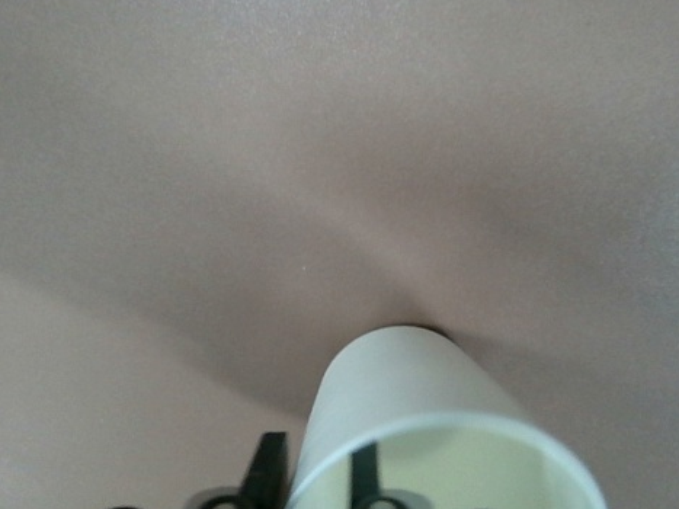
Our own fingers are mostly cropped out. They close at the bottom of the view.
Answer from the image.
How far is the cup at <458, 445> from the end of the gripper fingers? 0.066 m
